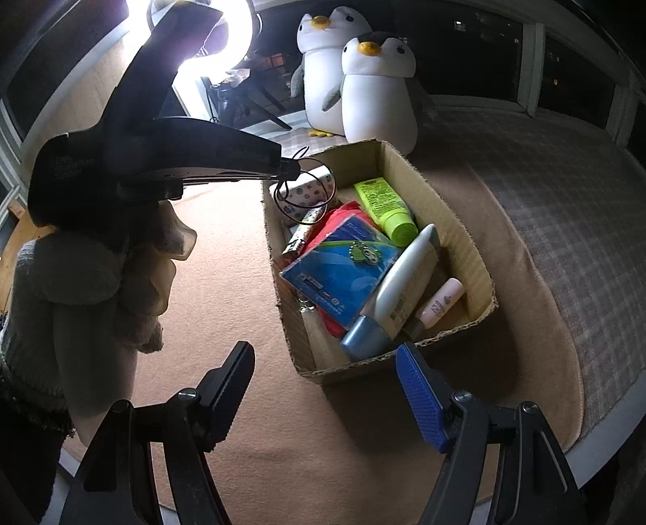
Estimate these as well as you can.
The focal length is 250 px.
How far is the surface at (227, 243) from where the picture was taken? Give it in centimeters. The surface at (227, 243) lies at roughly 33.6 cm from the camera.
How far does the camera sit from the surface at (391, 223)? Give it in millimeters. In camera coordinates, the surface at (391, 223) has a depth of 221 mm.
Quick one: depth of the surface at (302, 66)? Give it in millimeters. The camera sees the surface at (302, 66) at a depth of 357 mm.
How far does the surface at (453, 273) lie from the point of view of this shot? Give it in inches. In this image, the depth of the surface at (453, 273) is roughly 9.0 in.
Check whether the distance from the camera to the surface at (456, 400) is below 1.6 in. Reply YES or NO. NO
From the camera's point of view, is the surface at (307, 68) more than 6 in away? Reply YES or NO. YES
